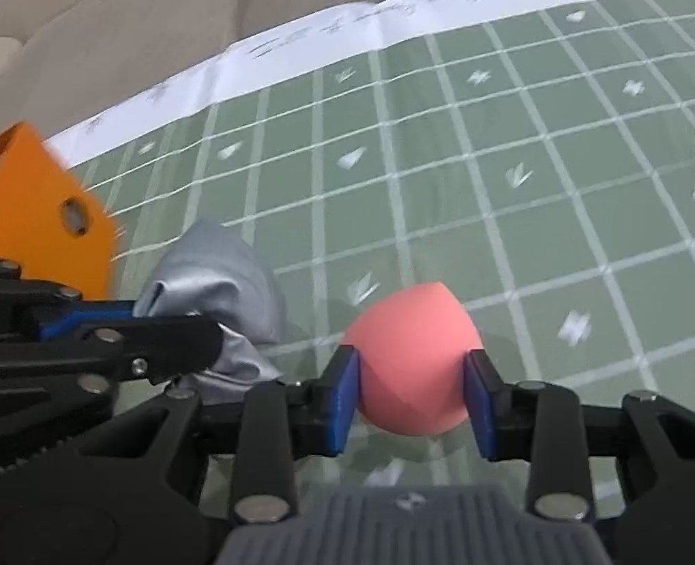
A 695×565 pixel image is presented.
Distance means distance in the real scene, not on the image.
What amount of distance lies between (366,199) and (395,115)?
0.070m

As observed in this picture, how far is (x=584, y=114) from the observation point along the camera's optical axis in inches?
10.23

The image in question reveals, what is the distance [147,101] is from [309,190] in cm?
26.2

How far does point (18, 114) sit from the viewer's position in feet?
2.030

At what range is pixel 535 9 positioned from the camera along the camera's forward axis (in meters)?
0.331

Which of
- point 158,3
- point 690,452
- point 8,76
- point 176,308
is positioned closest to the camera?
point 690,452

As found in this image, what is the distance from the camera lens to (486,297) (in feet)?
0.733

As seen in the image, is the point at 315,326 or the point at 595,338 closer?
the point at 595,338

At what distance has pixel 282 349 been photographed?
247 millimetres

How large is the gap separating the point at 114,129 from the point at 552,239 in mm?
414

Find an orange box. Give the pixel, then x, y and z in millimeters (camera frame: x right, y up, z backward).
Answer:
[39, 210], at (-186, 38, -265)

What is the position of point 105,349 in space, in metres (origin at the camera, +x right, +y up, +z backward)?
(-0.066, -0.019, -0.127)

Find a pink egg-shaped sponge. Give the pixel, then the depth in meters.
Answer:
(415,367), 0.146 meters

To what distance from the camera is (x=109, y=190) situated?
38.7cm

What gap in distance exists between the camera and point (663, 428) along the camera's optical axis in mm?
81

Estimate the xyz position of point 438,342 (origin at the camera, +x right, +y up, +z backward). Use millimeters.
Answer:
(26, -18, -147)

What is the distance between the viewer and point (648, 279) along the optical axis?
7.80 inches

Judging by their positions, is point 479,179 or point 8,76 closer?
point 479,179
